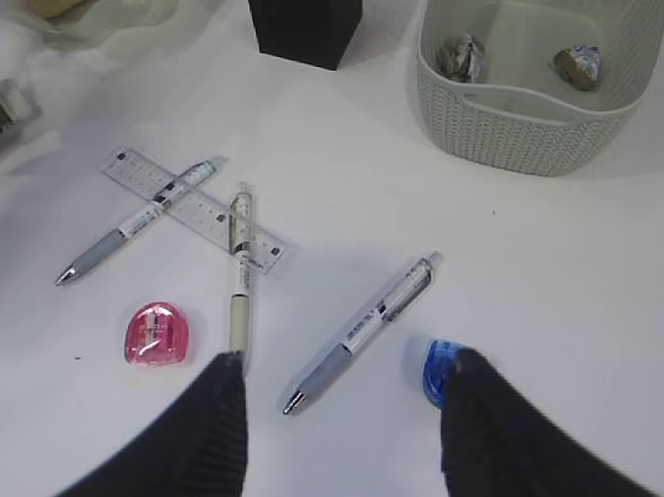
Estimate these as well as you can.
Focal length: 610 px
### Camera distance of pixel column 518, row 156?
~42.9 cm

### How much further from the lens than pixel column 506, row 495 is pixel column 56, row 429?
~31.1 cm

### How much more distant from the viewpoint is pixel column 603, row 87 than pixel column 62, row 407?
~7.9 cm

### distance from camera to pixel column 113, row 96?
~51.9 cm

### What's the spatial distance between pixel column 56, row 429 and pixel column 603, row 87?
~46.6 cm

